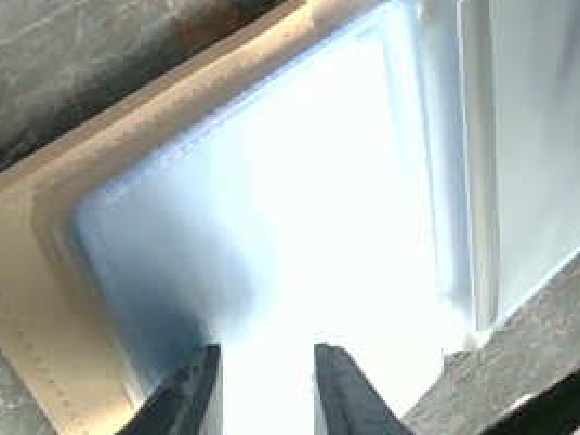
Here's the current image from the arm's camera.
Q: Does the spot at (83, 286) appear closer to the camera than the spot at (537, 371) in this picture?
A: Yep.
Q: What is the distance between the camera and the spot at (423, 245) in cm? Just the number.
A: 17.7
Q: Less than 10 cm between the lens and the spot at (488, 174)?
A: Nope.
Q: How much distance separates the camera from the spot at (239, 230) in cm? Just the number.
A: 14.3
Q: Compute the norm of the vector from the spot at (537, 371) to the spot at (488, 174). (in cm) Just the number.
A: 10.4
